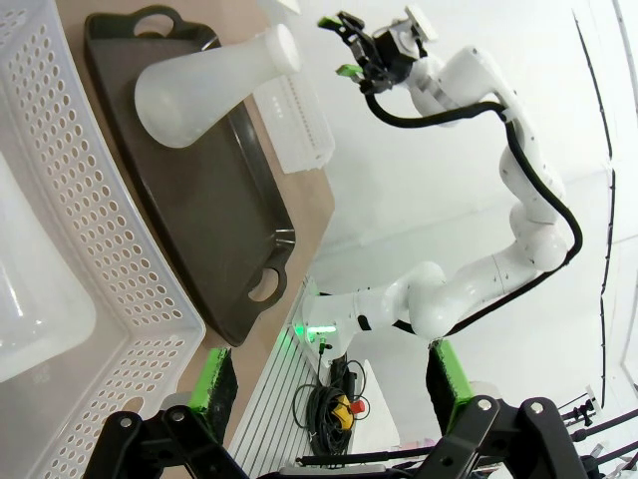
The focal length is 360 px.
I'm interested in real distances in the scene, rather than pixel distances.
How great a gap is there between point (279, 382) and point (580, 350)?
1741 millimetres

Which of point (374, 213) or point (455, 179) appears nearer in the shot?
point (455, 179)

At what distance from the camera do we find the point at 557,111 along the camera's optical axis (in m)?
1.12

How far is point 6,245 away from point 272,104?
0.56 metres

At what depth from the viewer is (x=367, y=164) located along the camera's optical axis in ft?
4.97

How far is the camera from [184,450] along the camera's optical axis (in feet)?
0.27

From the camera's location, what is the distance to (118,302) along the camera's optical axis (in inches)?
10.45

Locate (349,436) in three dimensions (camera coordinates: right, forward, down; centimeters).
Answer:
(9.5, 100.6, 59.2)

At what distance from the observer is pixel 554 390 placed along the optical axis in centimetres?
175.0

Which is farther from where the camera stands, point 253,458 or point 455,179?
point 455,179

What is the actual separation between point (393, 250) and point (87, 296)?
61.35 inches

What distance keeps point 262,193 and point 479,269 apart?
576mm

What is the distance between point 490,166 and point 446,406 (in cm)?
147.8

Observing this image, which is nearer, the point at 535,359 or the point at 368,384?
the point at 368,384

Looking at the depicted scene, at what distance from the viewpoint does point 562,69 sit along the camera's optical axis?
3.397 feet

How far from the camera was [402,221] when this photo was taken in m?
1.61

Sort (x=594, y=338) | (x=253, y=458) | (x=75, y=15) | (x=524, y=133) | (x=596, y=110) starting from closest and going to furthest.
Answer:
(x=75, y=15) < (x=524, y=133) < (x=253, y=458) < (x=596, y=110) < (x=594, y=338)

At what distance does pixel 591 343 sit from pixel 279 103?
1.98 m

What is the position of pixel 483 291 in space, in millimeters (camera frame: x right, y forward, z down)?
(411, 831, 118)

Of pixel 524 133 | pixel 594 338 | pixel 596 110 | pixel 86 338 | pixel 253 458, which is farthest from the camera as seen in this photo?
pixel 594 338

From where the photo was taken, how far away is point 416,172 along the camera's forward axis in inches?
58.03

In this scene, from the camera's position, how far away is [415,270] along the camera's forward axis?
98.2cm

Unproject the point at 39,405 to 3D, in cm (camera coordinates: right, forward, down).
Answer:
(-19.2, 17.7, 11.1)
